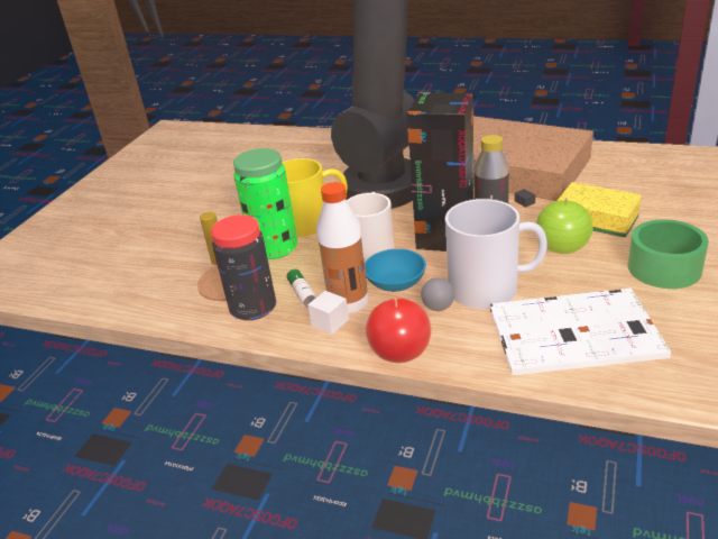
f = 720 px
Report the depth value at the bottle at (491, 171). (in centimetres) 103 cm
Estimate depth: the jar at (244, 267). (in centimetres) 88 cm
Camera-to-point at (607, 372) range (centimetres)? 80 cm
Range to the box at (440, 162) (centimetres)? 95 cm
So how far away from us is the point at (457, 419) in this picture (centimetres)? 179 cm
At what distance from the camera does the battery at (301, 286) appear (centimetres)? 95 cm
